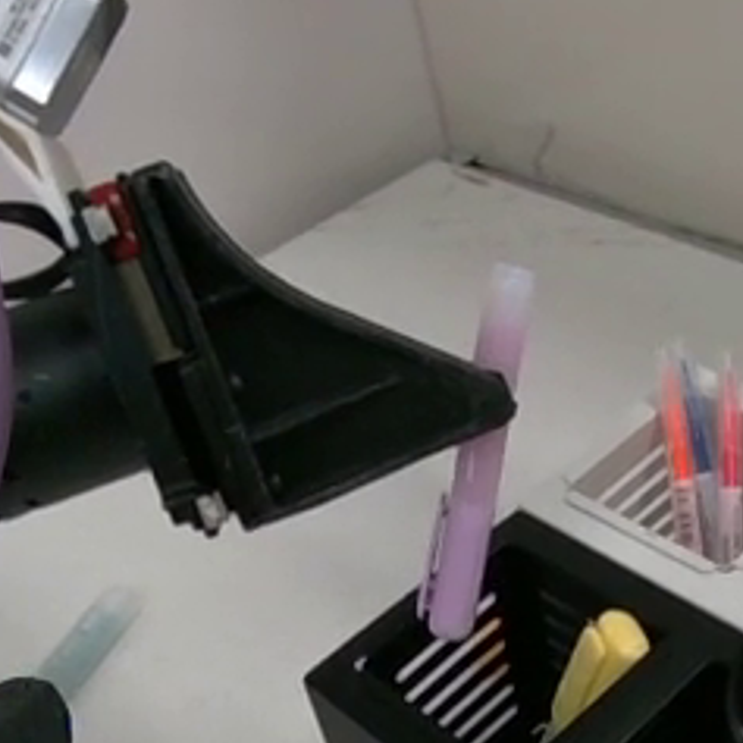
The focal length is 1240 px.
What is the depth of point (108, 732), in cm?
58.9
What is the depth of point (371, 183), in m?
0.992
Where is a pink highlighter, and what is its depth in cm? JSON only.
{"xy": [459, 553], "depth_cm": 38.1}
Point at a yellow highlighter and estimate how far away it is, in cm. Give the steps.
Location: (612, 641)
Opposite edges: (552, 702), (634, 620)
Size in the image = √((634 - 552)² + (702 - 620)²) = 116 px
Real size ≈ 4.0 cm
Depth = focal length × real size / size in the image = 1240 × 4.0 / 116 = 42.8 cm
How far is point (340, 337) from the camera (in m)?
0.341
